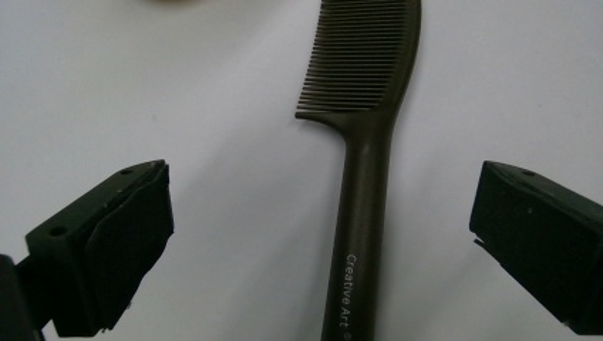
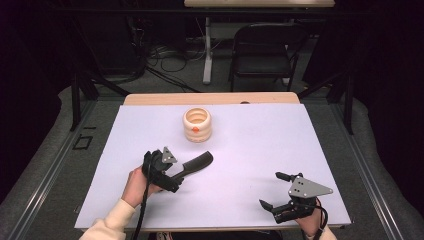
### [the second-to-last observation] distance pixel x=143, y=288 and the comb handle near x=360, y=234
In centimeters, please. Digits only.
10.1

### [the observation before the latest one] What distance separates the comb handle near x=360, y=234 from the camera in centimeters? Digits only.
11.6

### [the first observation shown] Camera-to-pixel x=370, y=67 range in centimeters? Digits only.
14.4

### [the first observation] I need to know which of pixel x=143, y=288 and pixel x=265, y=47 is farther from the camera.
pixel x=265, y=47

